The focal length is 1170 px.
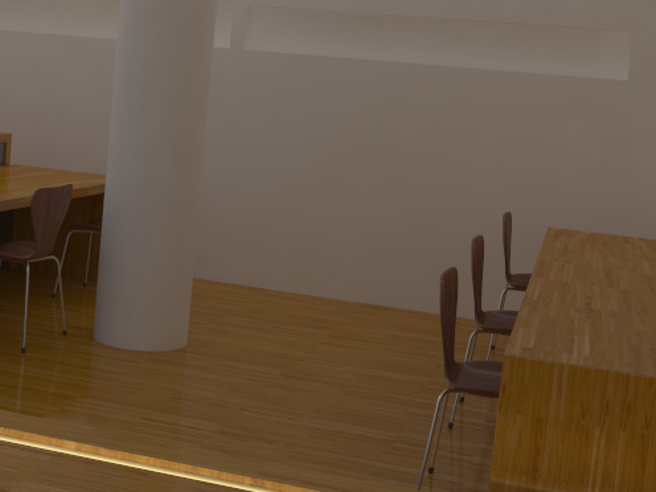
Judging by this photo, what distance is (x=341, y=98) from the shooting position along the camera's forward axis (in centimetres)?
670

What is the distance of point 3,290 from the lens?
19.8 feet

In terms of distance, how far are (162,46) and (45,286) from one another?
1914mm

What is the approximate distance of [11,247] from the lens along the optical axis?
514 centimetres

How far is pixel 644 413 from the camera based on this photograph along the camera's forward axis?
2.94m

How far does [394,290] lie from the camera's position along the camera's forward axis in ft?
22.2

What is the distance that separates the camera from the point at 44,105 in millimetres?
7088

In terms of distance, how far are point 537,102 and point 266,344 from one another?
2.12 meters

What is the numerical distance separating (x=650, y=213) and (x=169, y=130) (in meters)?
2.79

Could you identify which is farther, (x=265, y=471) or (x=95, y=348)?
(x=95, y=348)

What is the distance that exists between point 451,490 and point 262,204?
3.32m

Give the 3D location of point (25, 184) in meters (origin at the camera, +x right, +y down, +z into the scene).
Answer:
(-1.49, -0.30, 5.66)

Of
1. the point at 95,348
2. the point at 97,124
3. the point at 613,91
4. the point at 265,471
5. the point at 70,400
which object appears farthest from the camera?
the point at 97,124

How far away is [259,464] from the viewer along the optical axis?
10.1 ft

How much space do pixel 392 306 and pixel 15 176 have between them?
225 centimetres

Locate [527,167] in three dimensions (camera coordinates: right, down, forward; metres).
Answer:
(1.07, -0.43, 6.53)

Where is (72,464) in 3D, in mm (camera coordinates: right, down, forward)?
(-638, 547, 2910)

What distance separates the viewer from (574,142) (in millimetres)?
6461

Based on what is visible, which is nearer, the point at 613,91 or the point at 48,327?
the point at 48,327

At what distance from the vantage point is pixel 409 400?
481cm

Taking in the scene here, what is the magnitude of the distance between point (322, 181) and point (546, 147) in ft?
4.11

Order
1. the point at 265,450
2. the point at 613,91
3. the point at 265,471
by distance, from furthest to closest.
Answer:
the point at 613,91 > the point at 265,450 > the point at 265,471

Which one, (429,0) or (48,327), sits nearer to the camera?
(48,327)
